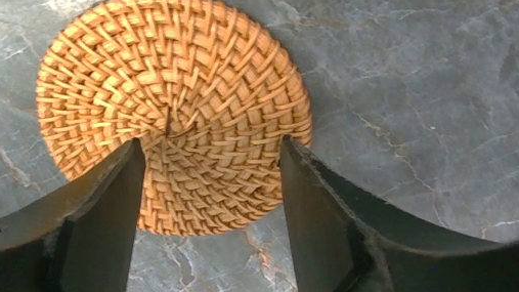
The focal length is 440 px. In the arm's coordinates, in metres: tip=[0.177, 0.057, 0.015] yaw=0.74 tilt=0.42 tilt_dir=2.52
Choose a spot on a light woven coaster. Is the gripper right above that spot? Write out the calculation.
Light woven coaster: pixel (167, 73)
Going straight down, the gripper lands at: (211, 141)
Offset right in the picture ≈ -0.015 m
Offset up in the picture ≈ 0.024 m
Picture right, in the arm's axes = (cos(yaw), sin(yaw)) = (cos(0.74), sin(0.74)) = (0.738, 0.674)
Picture up, in the arm's axes = (-sin(yaw), cos(yaw)) = (-0.674, 0.738)
Move = offset right × picture right + offset up × picture up = -0.015 × (0.738, 0.674) + 0.024 × (-0.674, 0.738) = (-0.027, 0.008) m
Target = tip + move = (0.177, 0.057) + (-0.027, 0.008) = (0.150, 0.065) m
Length of the move = √((-0.027)² + 0.008²) = 0.028 m
Lined up (within 0.02 m)? 0.028 ≥ 0.02, so no
